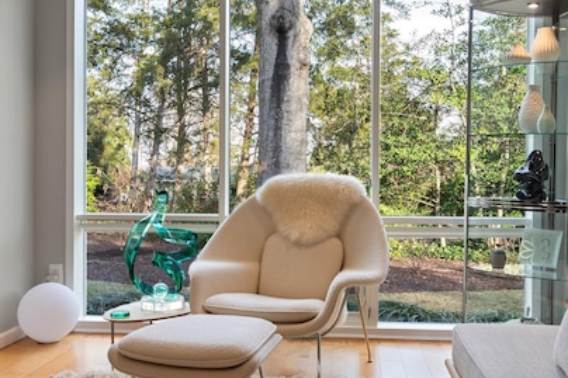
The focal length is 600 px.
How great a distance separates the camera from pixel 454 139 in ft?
12.8

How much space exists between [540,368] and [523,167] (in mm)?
1671

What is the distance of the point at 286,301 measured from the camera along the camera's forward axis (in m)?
3.04

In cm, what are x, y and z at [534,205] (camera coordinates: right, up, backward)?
(138, -9, -326)

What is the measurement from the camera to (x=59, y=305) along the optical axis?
3674 millimetres

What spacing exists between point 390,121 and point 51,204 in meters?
2.35

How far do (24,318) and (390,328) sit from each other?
2236 millimetres

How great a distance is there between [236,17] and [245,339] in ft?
7.98

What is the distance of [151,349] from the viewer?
2358 millimetres

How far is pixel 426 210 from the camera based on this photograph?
13.0ft

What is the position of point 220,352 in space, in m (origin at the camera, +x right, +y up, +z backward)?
(-0.24, -0.61, -2.31)

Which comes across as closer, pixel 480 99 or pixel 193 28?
pixel 480 99

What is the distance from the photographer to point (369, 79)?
13.1ft

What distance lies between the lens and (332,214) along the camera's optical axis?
3.41m

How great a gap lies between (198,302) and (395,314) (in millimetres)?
1567

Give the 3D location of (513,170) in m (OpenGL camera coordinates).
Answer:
(1.33, 0.11, -3.44)

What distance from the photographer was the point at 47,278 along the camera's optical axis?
163 inches

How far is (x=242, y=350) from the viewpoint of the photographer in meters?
2.33

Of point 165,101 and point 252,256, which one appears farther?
point 165,101

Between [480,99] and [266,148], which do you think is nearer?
[480,99]

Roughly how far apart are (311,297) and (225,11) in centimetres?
200
